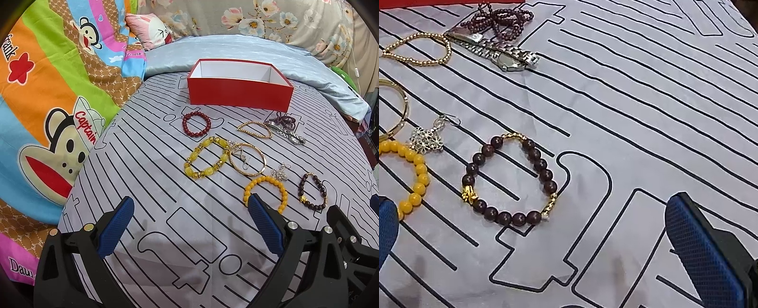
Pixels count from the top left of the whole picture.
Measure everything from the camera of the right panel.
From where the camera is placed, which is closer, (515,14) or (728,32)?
(515,14)

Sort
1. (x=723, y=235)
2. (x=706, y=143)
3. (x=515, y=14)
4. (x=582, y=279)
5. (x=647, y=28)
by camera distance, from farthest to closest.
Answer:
(x=647, y=28), (x=515, y=14), (x=706, y=143), (x=582, y=279), (x=723, y=235)

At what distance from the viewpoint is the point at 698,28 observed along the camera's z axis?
296 mm

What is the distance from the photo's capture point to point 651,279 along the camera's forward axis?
0.170m

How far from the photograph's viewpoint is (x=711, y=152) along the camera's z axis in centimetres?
21.9

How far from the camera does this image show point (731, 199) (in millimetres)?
201

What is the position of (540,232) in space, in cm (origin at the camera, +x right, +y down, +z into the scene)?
(-1.5, 4.4, 18.1)

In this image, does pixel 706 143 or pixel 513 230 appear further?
pixel 706 143

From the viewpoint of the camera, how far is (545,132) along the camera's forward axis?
220mm

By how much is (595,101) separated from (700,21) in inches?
6.63

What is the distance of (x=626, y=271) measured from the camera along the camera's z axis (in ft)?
0.564

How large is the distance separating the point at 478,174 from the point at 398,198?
5.3cm

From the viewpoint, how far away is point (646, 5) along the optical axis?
12.33 inches

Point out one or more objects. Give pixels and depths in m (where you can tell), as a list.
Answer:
- grey striped bed sheet [637,95]: 0.243 m
- purple bead string [501,19]
- snowflake earring [427,141]: 0.204 m
- dark brown bead bracelet [513,182]
- silver watch [499,53]: 0.256 m
- orange bead bracelet [382,175]

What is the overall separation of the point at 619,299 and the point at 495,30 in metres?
0.235

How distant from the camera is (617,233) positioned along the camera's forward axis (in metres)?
0.184

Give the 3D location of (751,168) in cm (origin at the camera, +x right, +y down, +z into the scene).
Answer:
(13.3, 1.5, 21.4)

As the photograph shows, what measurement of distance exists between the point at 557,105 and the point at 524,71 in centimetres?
4.4
